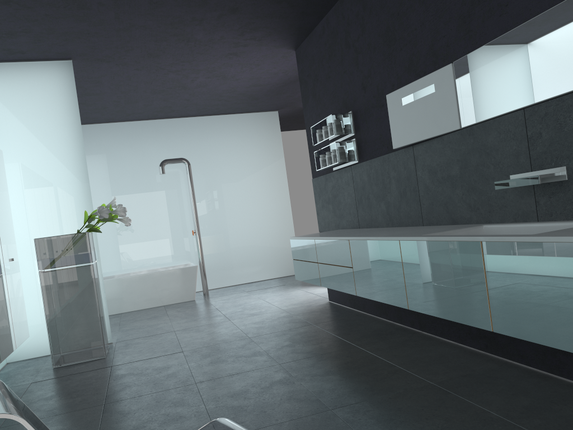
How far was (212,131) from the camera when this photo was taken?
429 inches

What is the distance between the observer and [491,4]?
3.55 metres

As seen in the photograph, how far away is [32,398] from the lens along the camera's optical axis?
15.1 ft

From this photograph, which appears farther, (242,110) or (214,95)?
(242,110)

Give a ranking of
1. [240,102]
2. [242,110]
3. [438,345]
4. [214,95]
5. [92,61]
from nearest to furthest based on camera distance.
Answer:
[438,345] < [92,61] < [214,95] < [240,102] < [242,110]

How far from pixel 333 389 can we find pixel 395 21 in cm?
342

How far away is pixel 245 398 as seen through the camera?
385 cm

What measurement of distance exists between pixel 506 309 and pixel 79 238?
4.72 metres

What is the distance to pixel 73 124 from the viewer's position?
6503 millimetres

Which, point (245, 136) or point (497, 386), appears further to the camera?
point (245, 136)

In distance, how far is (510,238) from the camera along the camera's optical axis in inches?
104

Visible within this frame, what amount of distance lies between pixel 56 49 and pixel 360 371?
5.25 meters

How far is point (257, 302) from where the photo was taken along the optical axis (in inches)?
328

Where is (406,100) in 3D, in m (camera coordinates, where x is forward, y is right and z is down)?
(4.58, 1.11, -1.16)

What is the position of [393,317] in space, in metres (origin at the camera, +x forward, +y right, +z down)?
(5.61, 1.21, 1.03)

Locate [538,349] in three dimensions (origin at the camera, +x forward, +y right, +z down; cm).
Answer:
(357, 181, 89)

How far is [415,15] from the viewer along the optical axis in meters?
4.43

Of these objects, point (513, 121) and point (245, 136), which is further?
point (245, 136)

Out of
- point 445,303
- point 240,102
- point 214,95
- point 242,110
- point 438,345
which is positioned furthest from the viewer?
point 242,110

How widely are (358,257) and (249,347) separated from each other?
1.71 meters

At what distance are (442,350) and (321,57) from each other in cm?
406

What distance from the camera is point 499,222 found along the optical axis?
3.74 m

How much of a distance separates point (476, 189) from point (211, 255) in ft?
25.0
